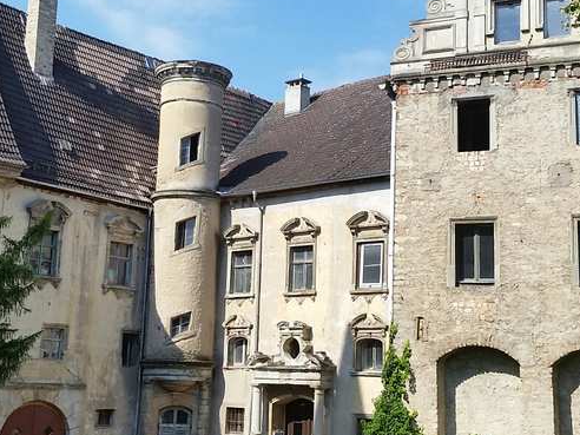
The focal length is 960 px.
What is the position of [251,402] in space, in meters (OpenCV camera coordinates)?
(-1.05, 5.08, 26.70)

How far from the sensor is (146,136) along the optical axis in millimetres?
31872

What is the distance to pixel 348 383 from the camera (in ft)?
83.3

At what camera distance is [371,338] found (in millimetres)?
25223

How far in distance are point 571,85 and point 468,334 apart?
244 inches

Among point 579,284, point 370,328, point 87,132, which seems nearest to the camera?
point 579,284

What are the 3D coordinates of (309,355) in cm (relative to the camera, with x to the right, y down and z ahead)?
(52, 365, 2568)

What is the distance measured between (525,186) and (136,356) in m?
13.0

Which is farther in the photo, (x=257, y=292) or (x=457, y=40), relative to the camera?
(x=257, y=292)

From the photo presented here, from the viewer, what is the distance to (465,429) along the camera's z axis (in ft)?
72.9

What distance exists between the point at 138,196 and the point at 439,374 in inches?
456

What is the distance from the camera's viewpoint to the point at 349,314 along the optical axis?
2573 cm

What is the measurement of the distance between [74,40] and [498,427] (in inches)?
748

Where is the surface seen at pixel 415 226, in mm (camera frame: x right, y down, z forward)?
(3043, 226, 23303)

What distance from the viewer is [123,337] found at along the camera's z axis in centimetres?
2865

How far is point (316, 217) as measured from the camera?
2711 cm

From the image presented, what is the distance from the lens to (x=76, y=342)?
1073 inches

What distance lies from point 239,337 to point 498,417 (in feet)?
28.9

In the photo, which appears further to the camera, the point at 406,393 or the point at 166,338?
the point at 166,338

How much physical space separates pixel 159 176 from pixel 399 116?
342 inches

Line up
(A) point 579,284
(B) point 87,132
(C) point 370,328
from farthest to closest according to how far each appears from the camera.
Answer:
1. (B) point 87,132
2. (C) point 370,328
3. (A) point 579,284

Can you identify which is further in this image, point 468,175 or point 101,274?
point 101,274

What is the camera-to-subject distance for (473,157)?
2290cm
